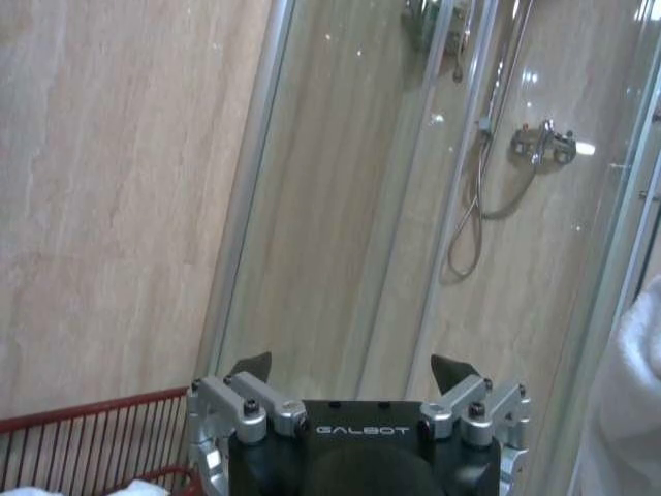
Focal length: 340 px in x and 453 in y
Q: Range to the spot at pixel [190, 93]?
A: 61.9 centimetres
Q: Is it the case that the spot at pixel [176, 35] lies farther from the camera than the spot at pixel [506, 171]? (yes/no)
A: no
Q: Is it the case that the spot at pixel [475, 334] is closer to the camera than the spot at pixel [122, 222]? (yes/no)
A: no
Q: what is distance of the spot at pixel [412, 50] to the camera
A: 61.4 centimetres
Q: how far between the spot at pixel [122, 222] and the spot at pixel [176, 35]
A: 25.6 centimetres
